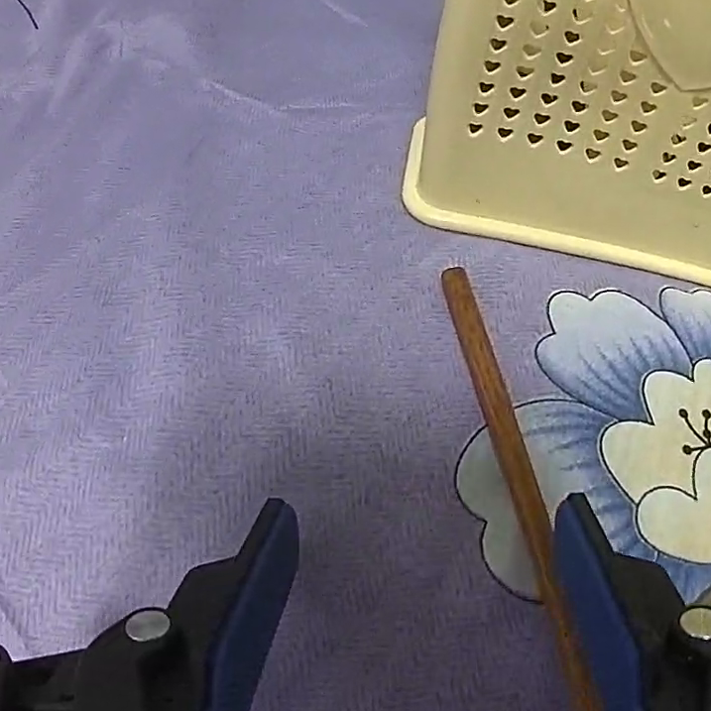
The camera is 13 cm above the table.
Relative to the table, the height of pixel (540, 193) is 2 cm.
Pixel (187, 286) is 0 cm above the table.
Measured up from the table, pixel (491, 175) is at 2 cm.
